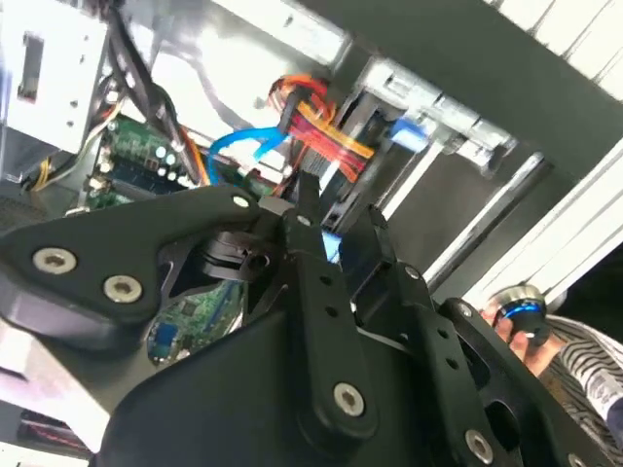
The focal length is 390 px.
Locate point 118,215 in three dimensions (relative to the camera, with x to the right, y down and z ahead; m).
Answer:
(-0.041, -0.003, 0.082)

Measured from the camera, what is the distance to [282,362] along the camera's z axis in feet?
0.238

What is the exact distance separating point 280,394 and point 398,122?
0.148 m

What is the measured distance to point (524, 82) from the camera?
0.158 m

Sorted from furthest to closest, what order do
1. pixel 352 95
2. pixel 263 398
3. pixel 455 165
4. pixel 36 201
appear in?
pixel 36 201
pixel 455 165
pixel 352 95
pixel 263 398

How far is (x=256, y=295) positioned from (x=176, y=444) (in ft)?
0.185

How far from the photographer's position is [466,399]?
0.075m

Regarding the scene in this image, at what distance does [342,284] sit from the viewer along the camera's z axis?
3.56 inches

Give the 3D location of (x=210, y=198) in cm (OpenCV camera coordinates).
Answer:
(-2.7, -0.9, 10.4)

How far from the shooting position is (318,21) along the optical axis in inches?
5.74

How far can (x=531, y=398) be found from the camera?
8.8cm

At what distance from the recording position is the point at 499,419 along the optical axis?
0.094 m

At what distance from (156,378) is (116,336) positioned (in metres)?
0.011

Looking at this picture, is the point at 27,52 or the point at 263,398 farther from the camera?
the point at 27,52

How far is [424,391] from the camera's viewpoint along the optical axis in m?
0.077

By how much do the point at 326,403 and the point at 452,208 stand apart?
203mm

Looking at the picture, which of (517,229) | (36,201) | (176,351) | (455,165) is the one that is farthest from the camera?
(176,351)

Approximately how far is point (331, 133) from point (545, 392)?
0.454 ft

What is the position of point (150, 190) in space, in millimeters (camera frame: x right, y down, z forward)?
(-134, -35, 324)

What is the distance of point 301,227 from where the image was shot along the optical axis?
0.113m

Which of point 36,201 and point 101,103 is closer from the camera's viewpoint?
point 101,103

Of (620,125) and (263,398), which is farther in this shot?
(620,125)

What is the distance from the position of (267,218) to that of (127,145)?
268 mm
